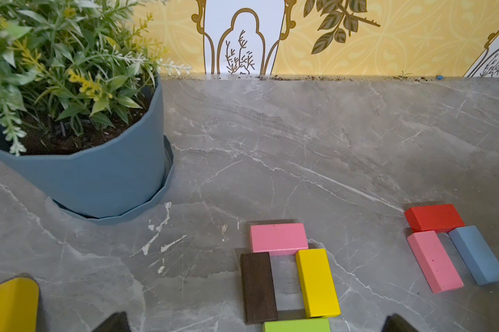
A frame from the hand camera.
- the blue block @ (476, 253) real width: 32 millimetres
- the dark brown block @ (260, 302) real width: 29 millimetres
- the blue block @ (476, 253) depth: 289 millimetres
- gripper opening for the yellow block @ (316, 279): 32 millimetres
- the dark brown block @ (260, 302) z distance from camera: 240 millimetres
